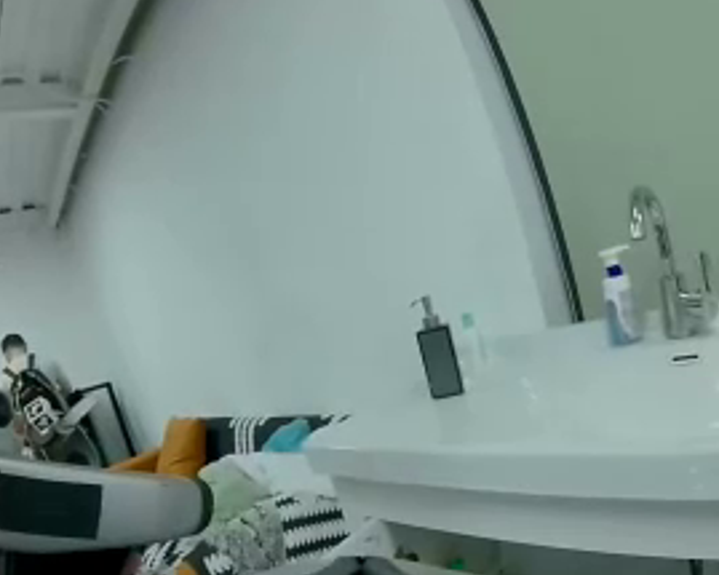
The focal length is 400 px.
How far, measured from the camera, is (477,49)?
0.95 meters

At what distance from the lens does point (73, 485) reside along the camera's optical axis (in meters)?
0.12

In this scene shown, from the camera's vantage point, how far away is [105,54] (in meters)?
2.11

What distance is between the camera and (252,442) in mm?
1670

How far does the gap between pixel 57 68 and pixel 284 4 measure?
2.11m

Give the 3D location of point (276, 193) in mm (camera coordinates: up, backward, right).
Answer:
(326, -1399, -285)

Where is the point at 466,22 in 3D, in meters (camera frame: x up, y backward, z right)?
(0.687, -0.961, 0.266)

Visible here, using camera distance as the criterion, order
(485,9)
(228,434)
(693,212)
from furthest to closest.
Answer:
(228,434) → (485,9) → (693,212)

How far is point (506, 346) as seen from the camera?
86.9cm

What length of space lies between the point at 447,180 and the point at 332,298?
1.739 ft

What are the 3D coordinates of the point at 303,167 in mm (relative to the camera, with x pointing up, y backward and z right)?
(384, -1288, -177)

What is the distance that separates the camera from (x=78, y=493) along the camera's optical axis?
119 mm

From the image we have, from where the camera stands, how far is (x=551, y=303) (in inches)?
35.01

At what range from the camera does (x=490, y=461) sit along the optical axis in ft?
1.27

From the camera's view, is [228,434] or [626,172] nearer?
[626,172]

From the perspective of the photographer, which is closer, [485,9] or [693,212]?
[693,212]

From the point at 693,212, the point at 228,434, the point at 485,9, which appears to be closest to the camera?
the point at 693,212

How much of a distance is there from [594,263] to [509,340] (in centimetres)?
32.4

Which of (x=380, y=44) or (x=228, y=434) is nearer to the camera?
(x=380, y=44)

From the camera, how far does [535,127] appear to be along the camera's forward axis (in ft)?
3.26

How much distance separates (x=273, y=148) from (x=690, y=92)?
119.7 cm

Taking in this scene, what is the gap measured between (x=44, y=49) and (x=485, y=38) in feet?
8.69

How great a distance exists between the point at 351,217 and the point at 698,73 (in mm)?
945
